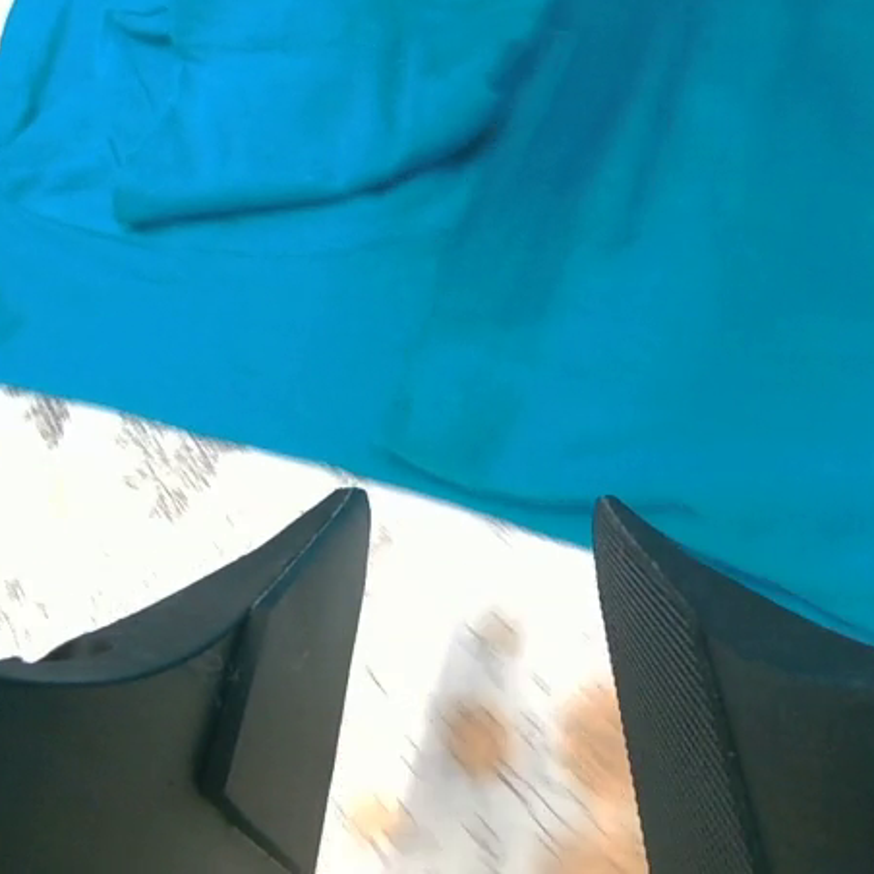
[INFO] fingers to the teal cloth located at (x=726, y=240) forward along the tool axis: 87 millimetres
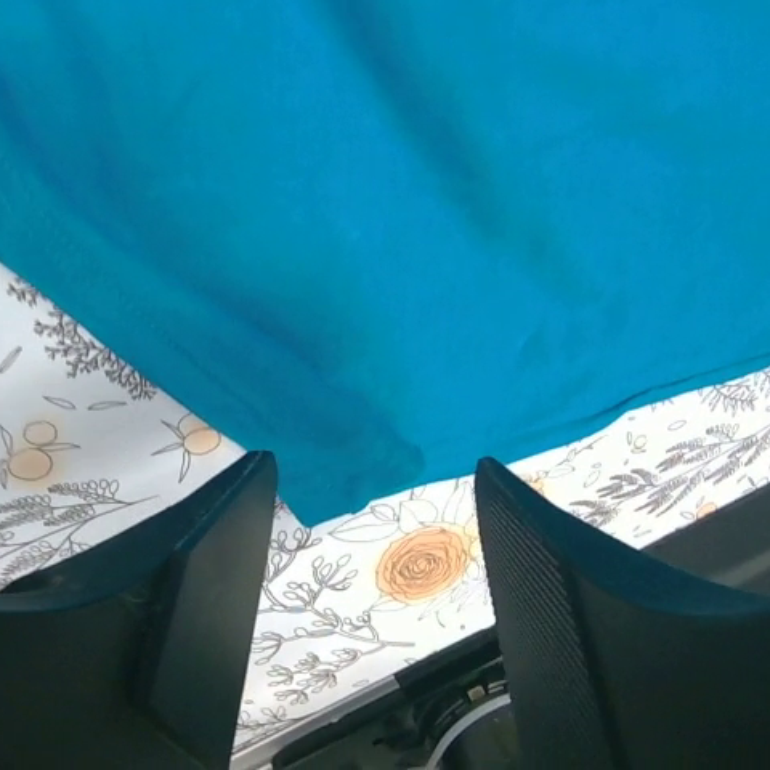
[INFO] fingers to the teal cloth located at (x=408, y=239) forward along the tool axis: 64 millimetres
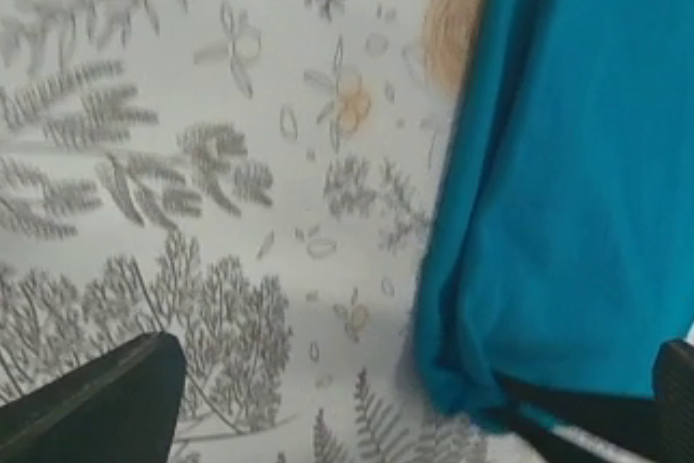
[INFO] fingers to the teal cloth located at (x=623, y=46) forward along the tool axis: 165 millimetres
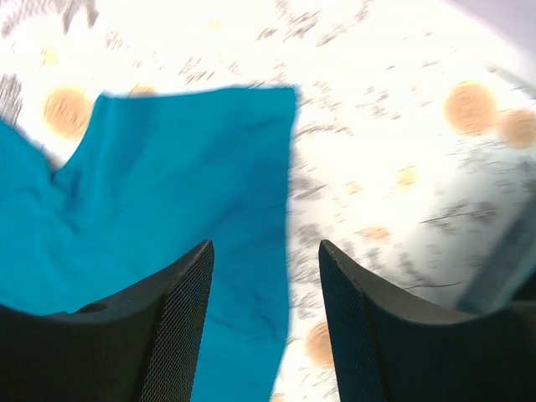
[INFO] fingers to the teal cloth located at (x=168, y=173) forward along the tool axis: 91 millimetres
